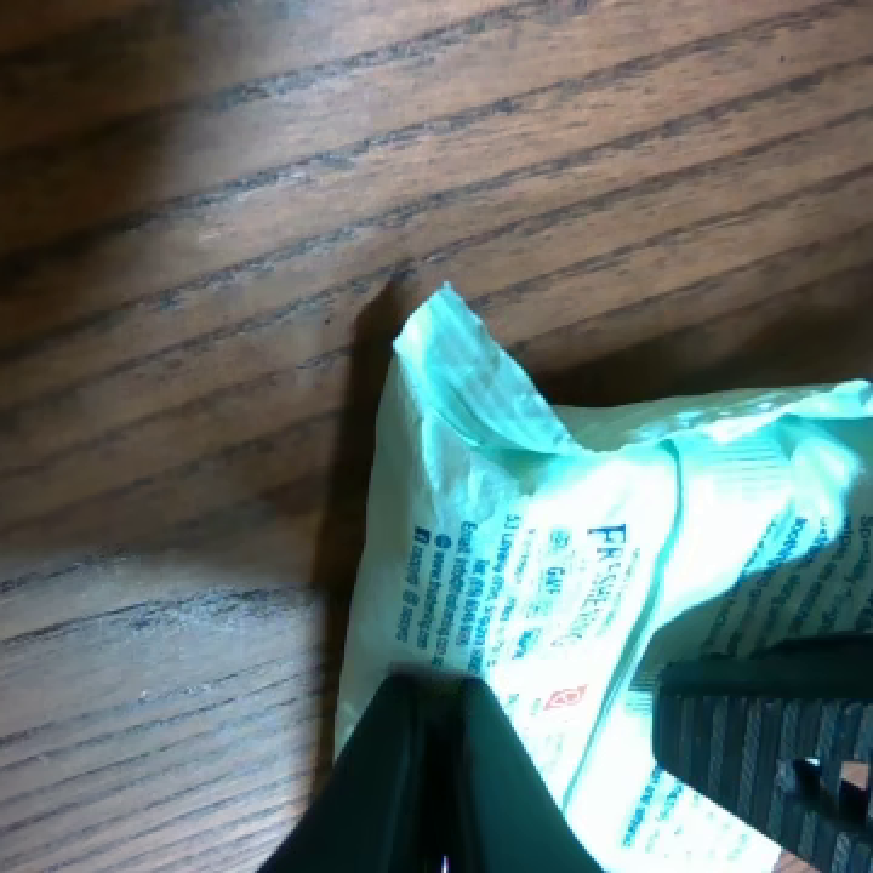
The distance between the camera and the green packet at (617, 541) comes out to 3 inches.
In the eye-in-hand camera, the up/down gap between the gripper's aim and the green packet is 1 inch up.
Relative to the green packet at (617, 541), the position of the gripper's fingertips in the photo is lower.
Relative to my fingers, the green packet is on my right.
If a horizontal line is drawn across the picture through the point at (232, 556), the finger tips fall below it.
